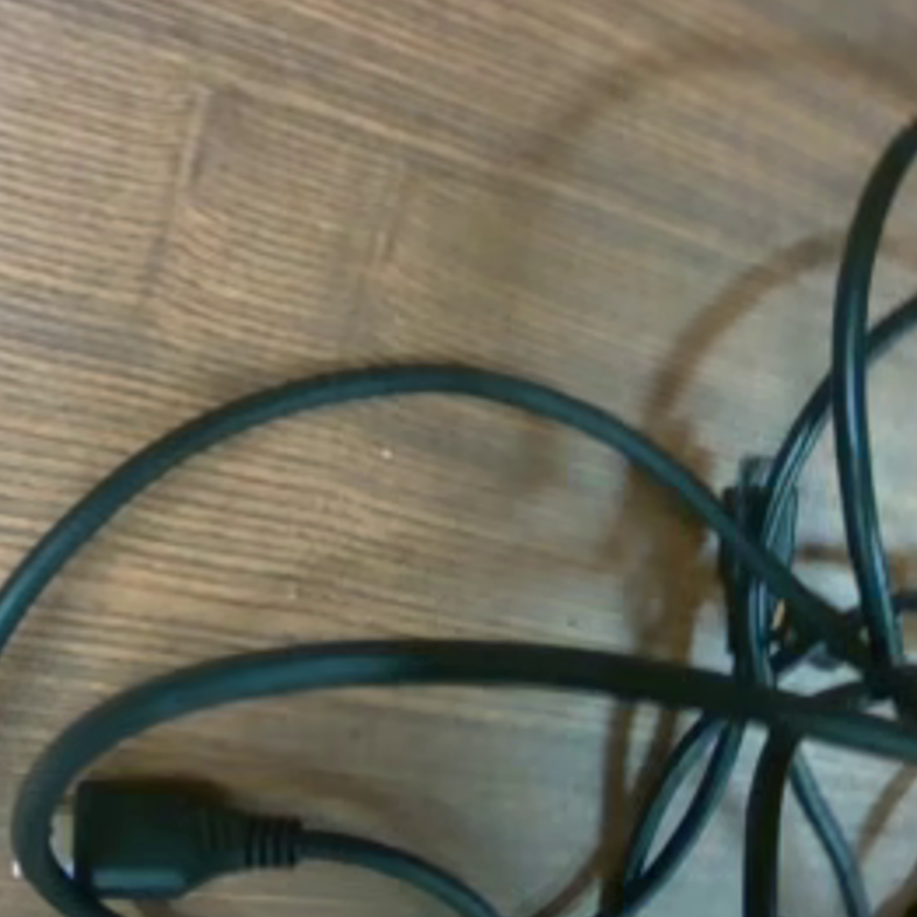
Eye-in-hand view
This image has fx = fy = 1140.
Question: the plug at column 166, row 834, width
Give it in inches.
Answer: 0.8 in

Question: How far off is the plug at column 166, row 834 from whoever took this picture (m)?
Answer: 0.208 m

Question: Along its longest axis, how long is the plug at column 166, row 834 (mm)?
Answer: 44 mm

